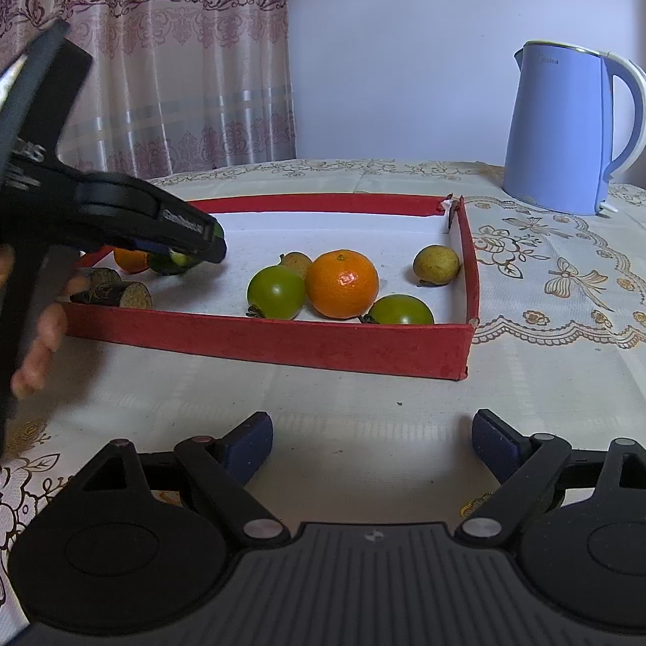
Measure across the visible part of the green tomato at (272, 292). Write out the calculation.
Real span ≈ 3.4 cm
Edge pixels: (246, 292), (305, 292)
Apparent span = 305 - 246 = 59 px
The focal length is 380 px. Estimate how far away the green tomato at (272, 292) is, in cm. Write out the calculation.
Depth = focal length * real span / apparent span = 380 * 3.4 / 59 = 21.9 cm
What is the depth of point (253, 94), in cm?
105.9
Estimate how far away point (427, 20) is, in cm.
79.8
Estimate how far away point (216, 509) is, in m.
0.060
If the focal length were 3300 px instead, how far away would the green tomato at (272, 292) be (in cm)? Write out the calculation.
Depth = focal length * real span / apparent span = 3300 * 3.4 / 59 = 190.2 cm
